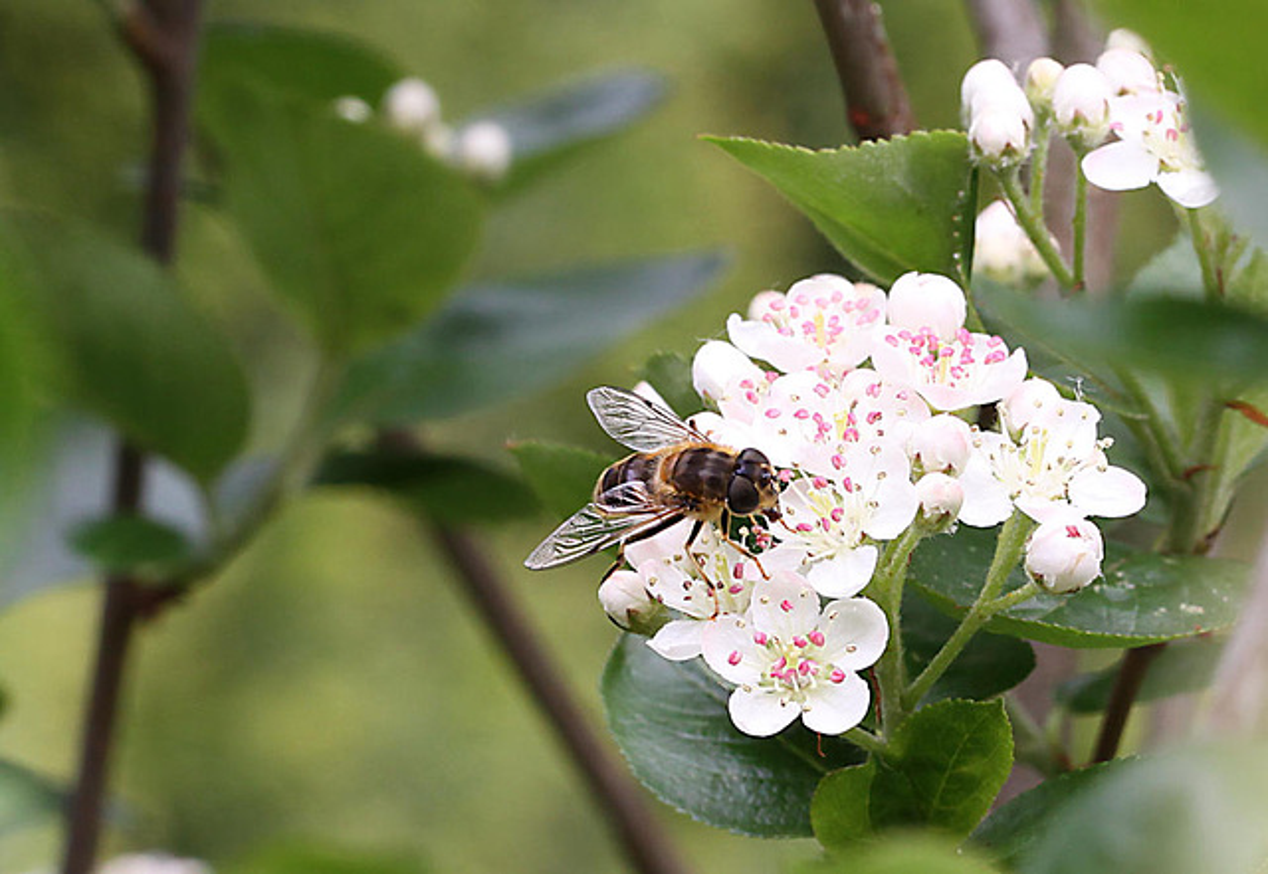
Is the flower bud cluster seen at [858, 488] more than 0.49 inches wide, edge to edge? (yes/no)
Yes
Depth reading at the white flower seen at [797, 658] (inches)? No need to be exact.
5
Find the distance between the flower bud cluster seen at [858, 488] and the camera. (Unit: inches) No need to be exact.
5
